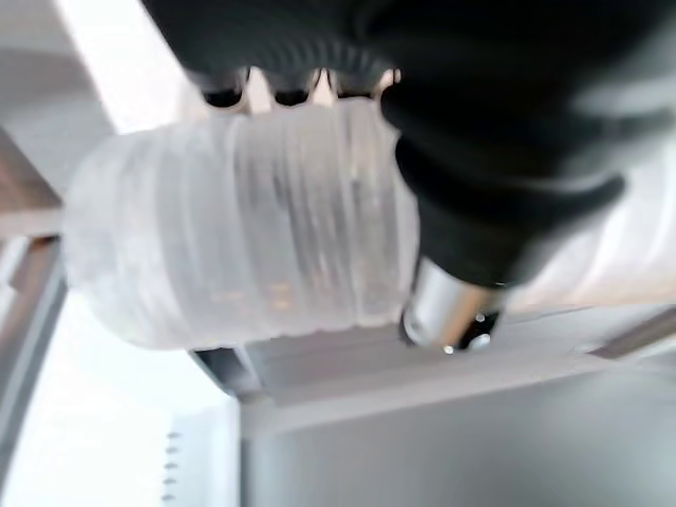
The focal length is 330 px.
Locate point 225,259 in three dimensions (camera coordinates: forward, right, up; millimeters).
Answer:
(95, -34, 4)

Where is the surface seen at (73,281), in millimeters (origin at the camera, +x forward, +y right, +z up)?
(97, -80, -3)

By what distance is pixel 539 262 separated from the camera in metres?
0.07

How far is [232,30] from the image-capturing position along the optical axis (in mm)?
66

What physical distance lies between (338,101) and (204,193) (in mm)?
49

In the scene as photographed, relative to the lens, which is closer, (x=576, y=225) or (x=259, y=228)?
(x=576, y=225)

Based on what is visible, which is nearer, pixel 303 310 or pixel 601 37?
pixel 601 37

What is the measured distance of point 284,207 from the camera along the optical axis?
0.305ft

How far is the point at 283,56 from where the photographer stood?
0.244ft

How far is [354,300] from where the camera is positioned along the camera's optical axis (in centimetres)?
9.9

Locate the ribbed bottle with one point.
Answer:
[242,254]

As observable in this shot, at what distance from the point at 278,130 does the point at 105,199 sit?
5.6 cm

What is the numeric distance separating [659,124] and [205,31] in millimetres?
83

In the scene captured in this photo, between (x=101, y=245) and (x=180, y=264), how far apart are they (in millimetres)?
24

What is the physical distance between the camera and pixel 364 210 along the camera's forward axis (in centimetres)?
9.0

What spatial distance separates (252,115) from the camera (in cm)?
10.1

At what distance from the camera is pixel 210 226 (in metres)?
0.10
